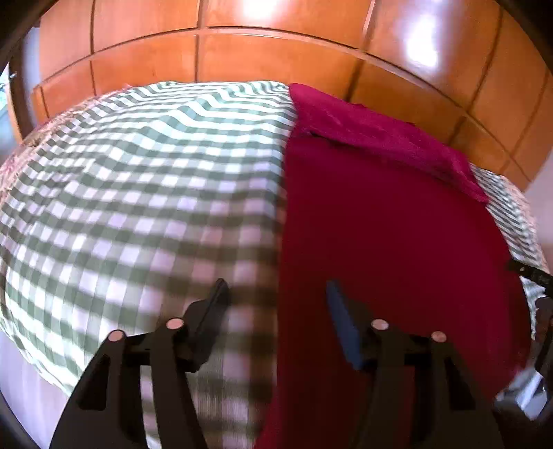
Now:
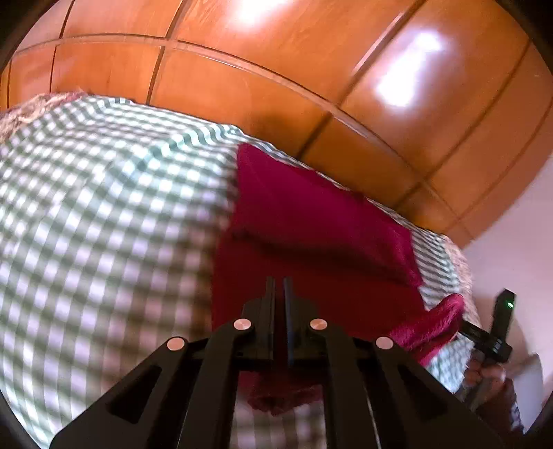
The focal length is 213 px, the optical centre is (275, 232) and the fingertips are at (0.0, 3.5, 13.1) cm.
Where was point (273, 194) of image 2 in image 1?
[327, 111]
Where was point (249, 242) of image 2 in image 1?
[314, 139]
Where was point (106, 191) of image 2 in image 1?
[176, 124]
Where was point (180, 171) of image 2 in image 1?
[242, 105]
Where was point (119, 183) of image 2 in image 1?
[188, 117]
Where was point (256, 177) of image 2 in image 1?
[311, 101]
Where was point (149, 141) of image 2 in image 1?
[208, 94]
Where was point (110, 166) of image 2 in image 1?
[178, 109]
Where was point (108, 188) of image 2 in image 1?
[177, 121]
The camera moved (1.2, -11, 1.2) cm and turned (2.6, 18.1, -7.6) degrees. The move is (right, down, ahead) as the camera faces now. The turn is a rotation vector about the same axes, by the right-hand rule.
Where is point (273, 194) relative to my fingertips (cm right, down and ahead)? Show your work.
Match in image 1: (327, 111)
Lens distortion: too large to triangulate
Estimated depth ~ 28.1 cm
Right of the camera = (x - centre x) * depth / focal length = (273 - 275) * 28.1 / 213 = -0.3 cm
Down from the camera = (y - centre y) * depth / focal length = (194 - 232) * 28.1 / 213 = -5.0 cm
Offset = (right, down, depth) - fingertips = (-0.3, -5.0, 28.1) - (0.0, 3.5, 13.1) = (-0.3, -8.5, 15.0) cm
Would closing now pinch that exact spot? no
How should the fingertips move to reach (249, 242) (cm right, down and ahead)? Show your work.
Match in image 1: (314, 139)
Lens distortion: too large to triangulate
Estimated depth ~ 23.1 cm
Right of the camera = (x - centre x) * depth / focal length = (249 - 275) * 23.1 / 213 = -2.8 cm
Down from the camera = (y - centre y) * depth / focal length = (242 - 232) * 23.1 / 213 = 1.1 cm
Offset = (right, down, depth) - fingertips = (-2.8, 1.1, 23.1) - (0.0, 3.5, 13.1) = (-2.8, -2.4, 10.0) cm
Would closing now pinch that exact spot? no
